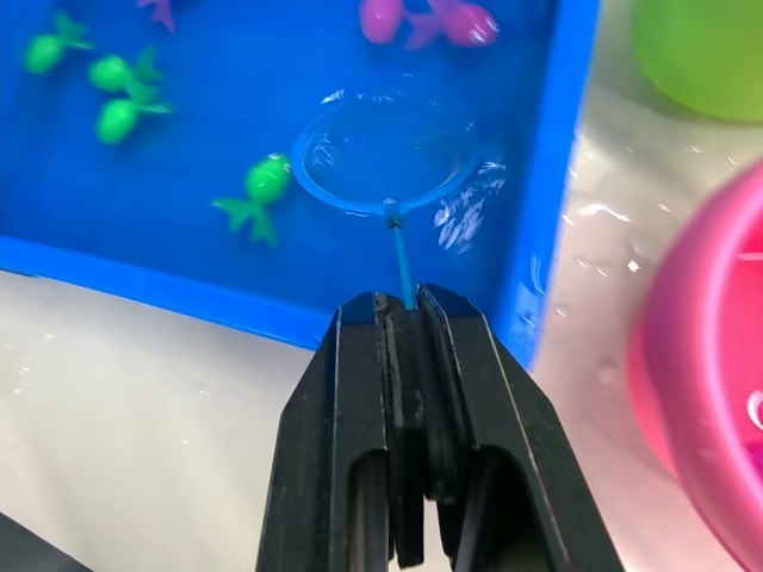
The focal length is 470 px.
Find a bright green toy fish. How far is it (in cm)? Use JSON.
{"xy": [45, 53], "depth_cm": 22.9}
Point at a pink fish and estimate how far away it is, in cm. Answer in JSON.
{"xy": [162, 17], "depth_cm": 23.2}
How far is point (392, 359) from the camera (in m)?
0.069
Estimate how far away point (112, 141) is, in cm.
22.2
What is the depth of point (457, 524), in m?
0.062
